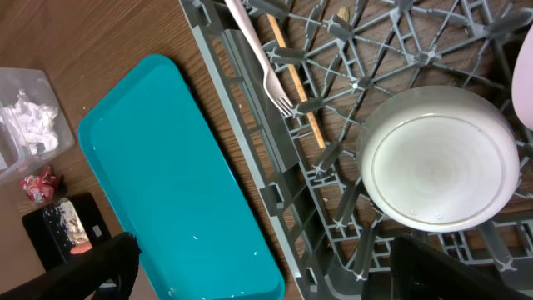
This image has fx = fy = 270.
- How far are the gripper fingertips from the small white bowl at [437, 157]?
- around 0.155m
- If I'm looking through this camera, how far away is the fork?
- around 0.304m
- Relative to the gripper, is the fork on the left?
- no
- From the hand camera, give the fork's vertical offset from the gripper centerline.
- 0.004m up
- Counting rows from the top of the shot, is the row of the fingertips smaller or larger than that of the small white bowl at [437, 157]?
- larger
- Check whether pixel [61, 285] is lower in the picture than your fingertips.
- yes
